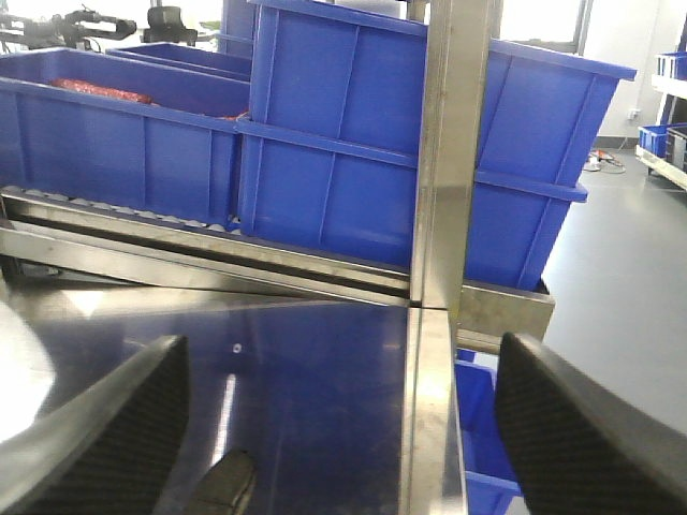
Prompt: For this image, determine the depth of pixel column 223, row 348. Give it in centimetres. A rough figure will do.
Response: 60cm

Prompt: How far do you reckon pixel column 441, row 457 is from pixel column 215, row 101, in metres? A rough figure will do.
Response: 0.87m

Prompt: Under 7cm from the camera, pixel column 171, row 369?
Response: no

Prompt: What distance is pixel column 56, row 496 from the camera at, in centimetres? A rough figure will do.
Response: 6cm

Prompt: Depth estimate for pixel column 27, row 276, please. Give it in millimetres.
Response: 755mm

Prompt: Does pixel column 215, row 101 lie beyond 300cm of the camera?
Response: no

